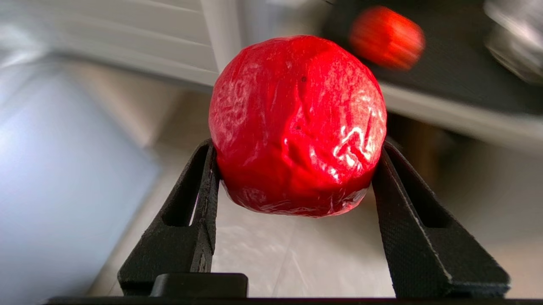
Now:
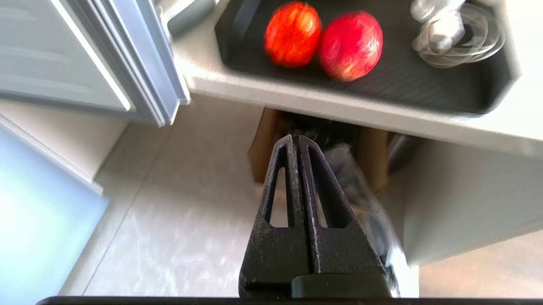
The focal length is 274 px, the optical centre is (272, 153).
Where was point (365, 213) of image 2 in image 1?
hidden
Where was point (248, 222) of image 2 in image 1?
hidden
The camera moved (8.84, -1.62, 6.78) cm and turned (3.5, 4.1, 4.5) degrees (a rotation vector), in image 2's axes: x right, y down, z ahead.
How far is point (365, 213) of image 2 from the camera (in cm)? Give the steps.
In image 1: hidden, so can't triangulate
Depth by eye ~ 90.3 cm
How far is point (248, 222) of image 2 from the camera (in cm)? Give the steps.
In image 1: hidden, so can't triangulate
Depth by eye ~ 116.1 cm
